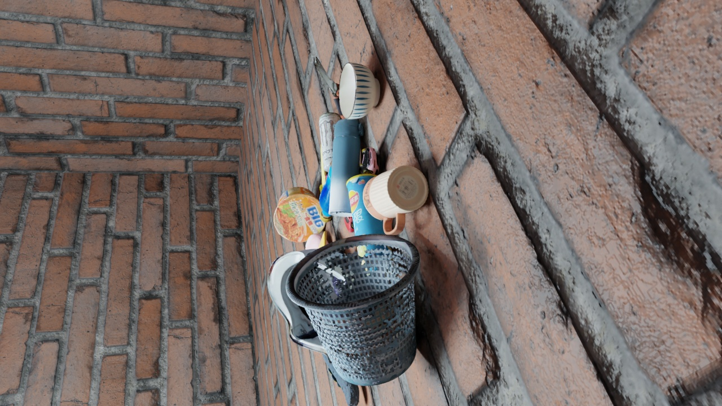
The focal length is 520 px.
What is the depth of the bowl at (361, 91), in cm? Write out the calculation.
Opposite edges: (357, 63), (357, 119)
Physical span across the view ≈ 11.7 cm
Span in the image = 119 − 63 = 56 px
Depth = focal length × physical span / span in the image = 520 × 11.7 / 56 = 108.6 cm
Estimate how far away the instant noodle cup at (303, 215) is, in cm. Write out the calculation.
Opposite edges: (299, 187), (299, 242)
Physical span across the view ≈ 16.3 cm
Span in the image = 242 − 187 = 55 px
Depth = focal length × physical span / span in the image = 520 × 16.3 / 55 = 154.1 cm
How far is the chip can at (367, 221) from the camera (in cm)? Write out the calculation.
Opposite edges: (356, 174), (368, 256)
Physical span across the view ≈ 16.4 cm
Span in the image = √((368 − 356)² + (256 − 174)²) = 83 px
Depth = focal length × physical span / span in the image = 520 × 16.4 / 83 = 102.7 cm
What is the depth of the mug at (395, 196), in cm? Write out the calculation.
Opposite edges: (372, 216), (425, 176)
Physical span across the view ≈ 11.5 cm
Span in the image = √((425 − 372)² + (216 − 176)²) = 66 px
Depth = focal length × physical span / span in the image = 520 × 11.5 / 66 = 90.6 cm
